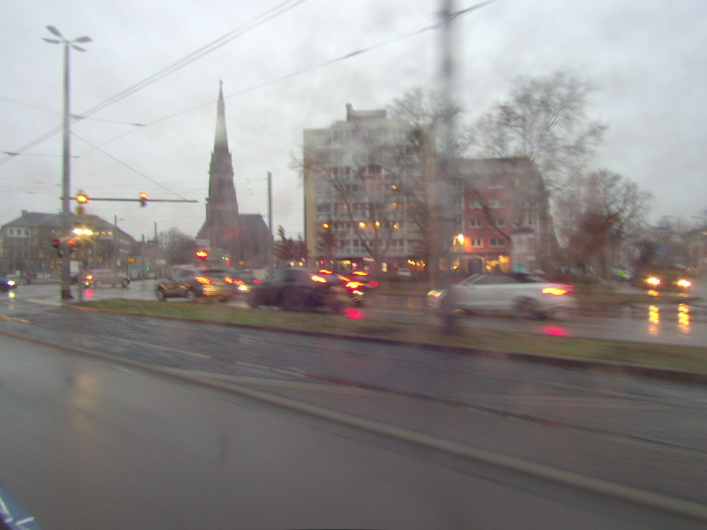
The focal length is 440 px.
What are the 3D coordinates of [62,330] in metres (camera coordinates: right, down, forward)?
(-7.55, 1.65, 11.17)

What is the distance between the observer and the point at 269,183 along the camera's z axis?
4044 cm

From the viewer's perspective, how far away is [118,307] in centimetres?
1735

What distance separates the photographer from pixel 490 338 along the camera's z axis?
8518 millimetres

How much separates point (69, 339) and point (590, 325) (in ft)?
41.1

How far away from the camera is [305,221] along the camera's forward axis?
189 feet

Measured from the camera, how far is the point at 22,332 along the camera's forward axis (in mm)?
10667

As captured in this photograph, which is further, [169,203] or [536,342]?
[169,203]

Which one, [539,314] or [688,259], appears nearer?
[539,314]

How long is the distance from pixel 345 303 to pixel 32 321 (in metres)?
9.87

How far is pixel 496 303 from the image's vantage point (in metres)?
13.7

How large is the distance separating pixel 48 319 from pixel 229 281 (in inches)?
278

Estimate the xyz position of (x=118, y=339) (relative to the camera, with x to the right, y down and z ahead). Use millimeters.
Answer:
(-5224, 1610, 9607)

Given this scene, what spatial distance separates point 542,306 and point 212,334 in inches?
362

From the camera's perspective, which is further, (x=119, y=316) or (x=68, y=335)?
(x=119, y=316)

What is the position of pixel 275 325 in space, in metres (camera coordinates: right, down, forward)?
(-1.92, 1.44, 10.70)

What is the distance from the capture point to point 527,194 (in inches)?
1591

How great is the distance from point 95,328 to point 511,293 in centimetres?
1190

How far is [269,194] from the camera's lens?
4043cm

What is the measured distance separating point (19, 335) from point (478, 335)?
10112 mm

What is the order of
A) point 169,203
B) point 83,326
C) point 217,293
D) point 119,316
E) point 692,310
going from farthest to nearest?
1. point 692,310
2. point 169,203
3. point 217,293
4. point 119,316
5. point 83,326

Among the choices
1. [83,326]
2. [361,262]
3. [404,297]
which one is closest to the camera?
[83,326]

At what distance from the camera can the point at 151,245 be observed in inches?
2656
